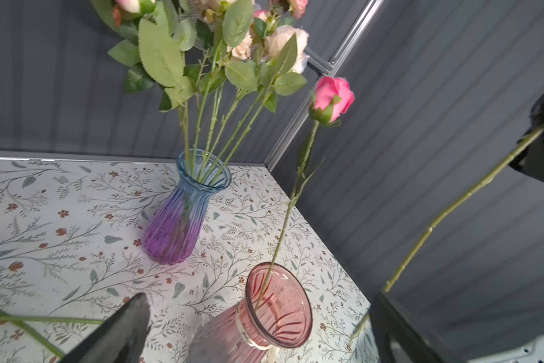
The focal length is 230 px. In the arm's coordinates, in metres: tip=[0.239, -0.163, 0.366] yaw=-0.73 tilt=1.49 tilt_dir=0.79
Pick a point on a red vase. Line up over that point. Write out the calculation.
Red vase: pixel (231, 344)
Spot straight below the gripper: below the picture
Gap right in the picture ~ 0.087 m
Gap up in the picture ~ 0.090 m
Picture right, in the arm's axes = (cos(yaw), sin(yaw)) = (cos(-0.73), sin(-0.73)) = (0.745, -0.667)
Picture up, in the arm's axes = (-sin(yaw), cos(yaw)) = (0.667, 0.745)
Move = gap right * picture right + gap up * picture up = 0.087 * (0.745, -0.667) + 0.090 * (0.667, 0.745) = (0.125, 0.009) m
New position = tip + move = (0.239, -0.163) + (0.125, 0.009) = (0.364, -0.154) m
Distance to move = sqrt(0.125**2 + 0.009**2) = 0.125 m
Already lined up (within 0.02 m)? 0.125 >= 0.02, so no
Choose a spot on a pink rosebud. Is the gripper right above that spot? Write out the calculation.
Pink rosebud: pixel (331, 87)
Spot straight below the gripper: below the picture
Gap right in the picture ~ 0.073 m
Gap up in the picture ~ 0.254 m
Picture right, in the arm's axes = (cos(yaw), sin(yaw)) = (cos(-0.73), sin(-0.73)) = (0.745, -0.667)
Picture up, in the arm's axes = (-sin(yaw), cos(yaw)) = (0.667, 0.745)
Move = gap right * picture right + gap up * picture up = 0.073 * (0.745, -0.667) + 0.254 * (0.667, 0.745) = (0.224, 0.141) m
New position = tip + move = (0.239, -0.163) + (0.224, 0.141) = (0.463, -0.022) m
Distance to move = sqrt(0.224**2 + 0.141**2) = 0.265 m
Lined up (within 0.02 m)? 0.265 >= 0.02, so no
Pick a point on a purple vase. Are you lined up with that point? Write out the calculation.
Purple vase: pixel (173, 230)
Spot straight below the gripper: below the picture
Gap right in the picture ~ -0.035 m
Gap up in the picture ~ 0.252 m
Picture right, in the arm's axes = (cos(yaw), sin(yaw)) = (cos(-0.73), sin(-0.73)) = (0.745, -0.667)
Picture up, in the arm's axes = (-sin(yaw), cos(yaw)) = (0.667, 0.745)
Move = gap right * picture right + gap up * picture up = -0.035 * (0.745, -0.667) + 0.252 * (0.667, 0.745) = (0.142, 0.211) m
New position = tip + move = (0.239, -0.163) + (0.142, 0.211) = (0.381, 0.048) m
Distance to move = sqrt(0.142**2 + 0.211**2) = 0.254 m
Lined up (within 0.02 m)? 0.254 >= 0.02, so no
